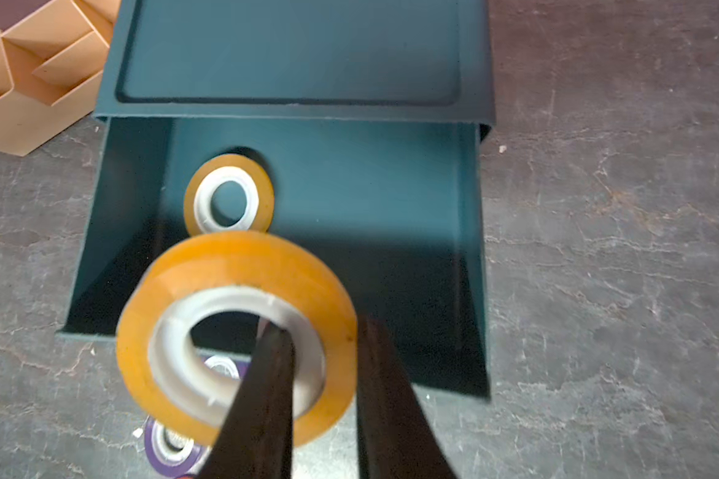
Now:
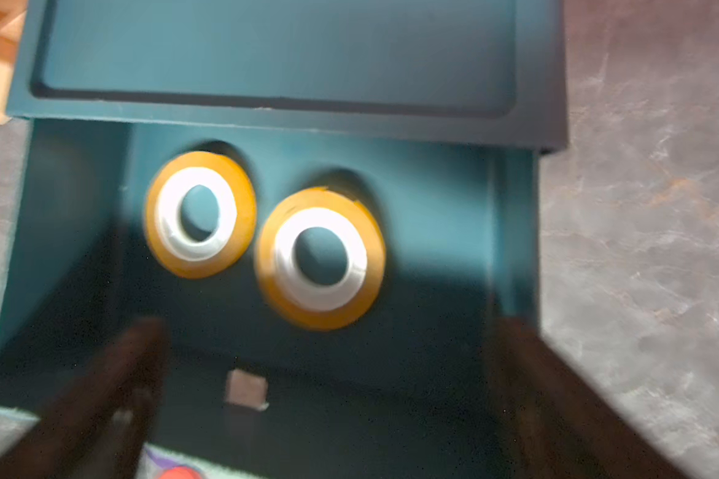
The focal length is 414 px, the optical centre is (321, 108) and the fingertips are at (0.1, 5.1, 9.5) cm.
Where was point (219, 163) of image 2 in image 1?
[245, 163]
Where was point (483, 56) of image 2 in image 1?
[439, 65]
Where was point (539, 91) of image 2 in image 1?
[477, 86]
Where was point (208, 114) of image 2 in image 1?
[251, 110]
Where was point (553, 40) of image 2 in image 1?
[482, 52]
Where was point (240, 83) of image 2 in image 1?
[270, 88]
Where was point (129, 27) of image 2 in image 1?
[191, 53]
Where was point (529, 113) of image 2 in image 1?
[470, 101]
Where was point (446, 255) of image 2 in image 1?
[424, 230]
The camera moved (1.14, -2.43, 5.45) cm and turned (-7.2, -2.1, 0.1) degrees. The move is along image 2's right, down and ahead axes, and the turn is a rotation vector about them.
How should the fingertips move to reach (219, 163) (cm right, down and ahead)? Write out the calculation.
Match in image 1: (245, 163)
Lens distortion: small
Corrected for the turn = (245, 163) rotated by (7.2, 2.1, -0.1) degrees = (261, 111)
Disparity in y = 111 - 163 = -52 px
Pixels from centre = 111 - 108 = 3 px
Depth = (focal length * move down - pixels from centre * move ahead) / disparity = (414 * (-2.43) - 3 * 5.45) / (-52) = (-1006.02 - 16.35) / (-52) = -1022.37 / (-52) = 19.7 cm
Right of the camera = (x - centre x) * depth / focal length = (219 - 321) * 19.7 / 414 = -4.9 cm
Down from the camera = (y - centre y) * depth / focal length = (163 - 108) * 19.7 / 414 = 2.6 cm
From the fingertips = (right, down, depth) - fingertips = (-4.9, 2.6, 19.7) - (0.1, 5.1, 9.5) = (-5.0, -2.5, 10.2) cm
Would the fingertips close on that exact spot? no
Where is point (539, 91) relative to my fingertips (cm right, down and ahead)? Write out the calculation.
Match in image 1: (477, 86)
Lens distortion: small
Corrected for the turn = (477, 86) rotated by (7.2, 2.1, -0.1) degrees = (497, 32)
Disparity in y = 32 - 91 = -59 px
Pixels from centre = 32 - 108 = -76 px
Depth = (focal length * move down - pixels from centre * move ahead) / disparity = (414 * (-2.43) - (-76) * 5.45) / (-59) = (-1006.02 - (-414.2)) / (-59) = -591.82 / (-59) = 10.0 cm
Right of the camera = (x - centre x) * depth / focal length = (539 - 321) * 10.0 / 414 = 5.3 cm
Down from the camera = (y - centre y) * depth / focal length = (91 - 108) * 10.0 / 414 = -0.4 cm
From the fingertips = (right, down, depth) - fingertips = (5.3, -0.4, 10.0) - (0.1, 5.1, 9.5) = (5.2, -5.5, 0.5) cm
Would the fingertips close on that exact spot? no
